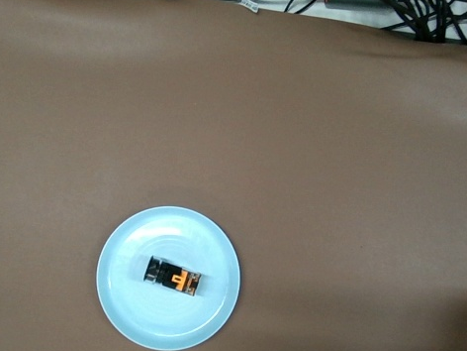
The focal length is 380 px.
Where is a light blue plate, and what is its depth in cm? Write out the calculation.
Pixel: (159, 317)
Edge pixels: (168, 206), (168, 350)
Apparent size = 350 − 206 = 144 px
Real size ≈ 18.5 cm
Distance = focal length × real size ÷ apparent size = 380 × 18.5 ÷ 144 = 48.8 cm
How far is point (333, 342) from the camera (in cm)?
50.5
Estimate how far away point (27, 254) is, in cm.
52.0
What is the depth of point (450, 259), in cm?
50.6
